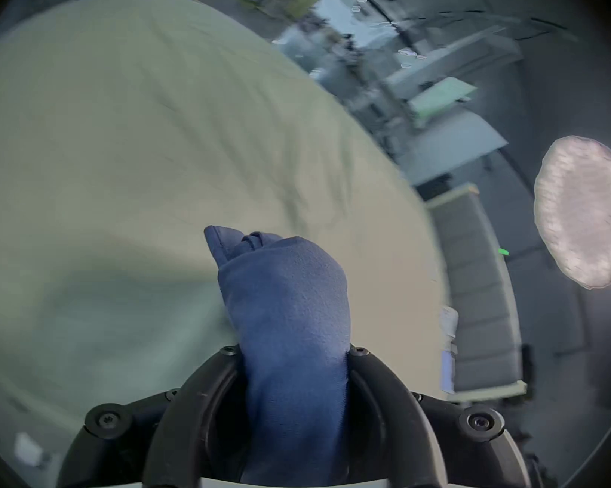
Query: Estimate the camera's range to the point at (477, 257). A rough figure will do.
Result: 91 centimeters
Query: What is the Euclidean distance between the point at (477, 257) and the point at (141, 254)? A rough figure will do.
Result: 131 centimeters
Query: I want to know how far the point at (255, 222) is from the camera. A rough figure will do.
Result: 28 centimeters
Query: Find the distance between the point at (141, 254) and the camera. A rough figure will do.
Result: 17 centimeters
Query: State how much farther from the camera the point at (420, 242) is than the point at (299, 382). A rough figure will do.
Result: 76 centimeters
